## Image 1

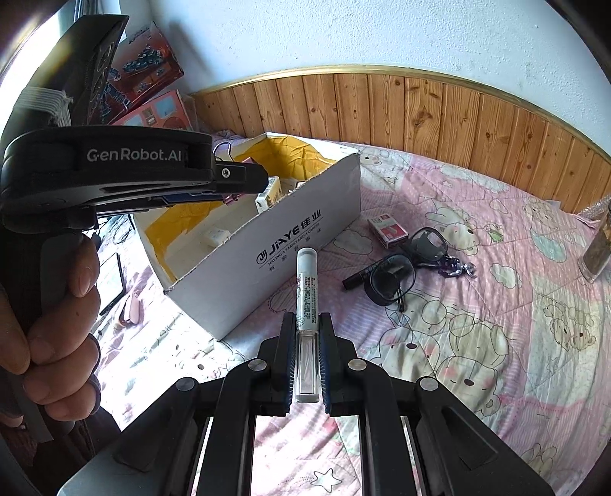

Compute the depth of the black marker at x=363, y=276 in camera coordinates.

29.8 centimeters

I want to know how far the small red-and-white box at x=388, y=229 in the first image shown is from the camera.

33.2 centimeters

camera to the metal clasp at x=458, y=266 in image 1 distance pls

27.9 centimeters

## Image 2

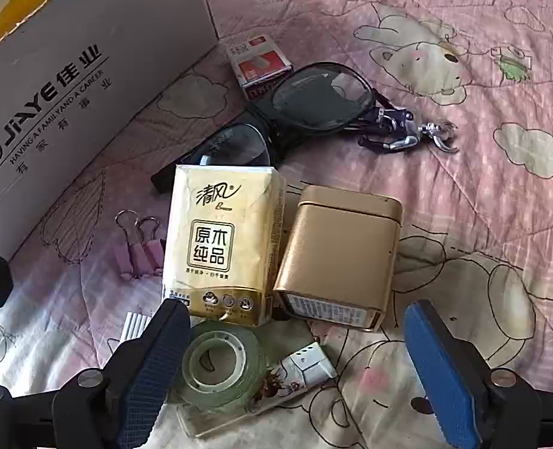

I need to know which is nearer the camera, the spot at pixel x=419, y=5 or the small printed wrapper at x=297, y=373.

the small printed wrapper at x=297, y=373

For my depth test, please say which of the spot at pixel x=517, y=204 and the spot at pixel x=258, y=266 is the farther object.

the spot at pixel x=517, y=204

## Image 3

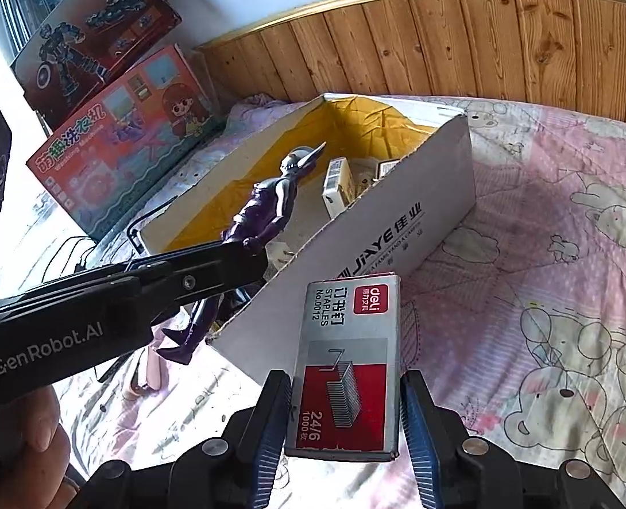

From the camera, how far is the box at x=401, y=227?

29.3 centimeters

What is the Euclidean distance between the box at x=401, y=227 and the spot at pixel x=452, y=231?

9.9 centimeters

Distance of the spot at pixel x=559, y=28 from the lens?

35.8 centimeters

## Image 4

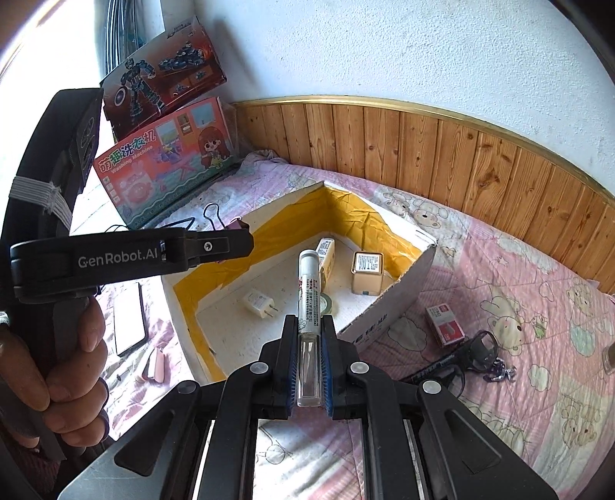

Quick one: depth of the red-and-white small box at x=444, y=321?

28.7 centimeters

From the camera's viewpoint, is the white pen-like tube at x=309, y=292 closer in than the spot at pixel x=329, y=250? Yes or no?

yes

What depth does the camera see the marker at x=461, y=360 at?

23.2 centimeters

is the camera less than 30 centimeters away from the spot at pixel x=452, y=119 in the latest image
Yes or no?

no

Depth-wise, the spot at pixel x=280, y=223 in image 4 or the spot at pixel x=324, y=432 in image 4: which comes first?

the spot at pixel x=324, y=432 in image 4

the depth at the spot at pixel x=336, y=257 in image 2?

14.9 centimeters

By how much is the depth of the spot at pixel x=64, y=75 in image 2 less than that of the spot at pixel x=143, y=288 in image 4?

23.7 centimeters

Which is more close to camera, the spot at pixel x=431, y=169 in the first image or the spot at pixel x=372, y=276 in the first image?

the spot at pixel x=372, y=276 in the first image

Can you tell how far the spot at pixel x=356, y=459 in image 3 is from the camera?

9.6 centimeters

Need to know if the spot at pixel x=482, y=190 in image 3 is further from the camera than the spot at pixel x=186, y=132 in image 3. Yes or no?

no

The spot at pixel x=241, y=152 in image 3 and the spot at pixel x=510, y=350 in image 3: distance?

36.7 centimeters

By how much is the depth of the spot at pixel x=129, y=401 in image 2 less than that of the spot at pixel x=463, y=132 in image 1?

33.3 centimeters

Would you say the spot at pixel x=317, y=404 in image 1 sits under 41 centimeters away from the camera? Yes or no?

yes

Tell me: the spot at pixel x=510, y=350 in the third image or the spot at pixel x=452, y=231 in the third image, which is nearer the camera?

the spot at pixel x=510, y=350 in the third image

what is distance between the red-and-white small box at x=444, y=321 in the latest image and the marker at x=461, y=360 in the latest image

6.7 centimeters

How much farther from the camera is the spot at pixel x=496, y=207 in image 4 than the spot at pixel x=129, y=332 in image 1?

10.7 centimeters

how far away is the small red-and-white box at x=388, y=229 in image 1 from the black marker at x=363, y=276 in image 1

8.8 centimeters

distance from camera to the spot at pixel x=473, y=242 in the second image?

18.4 centimeters

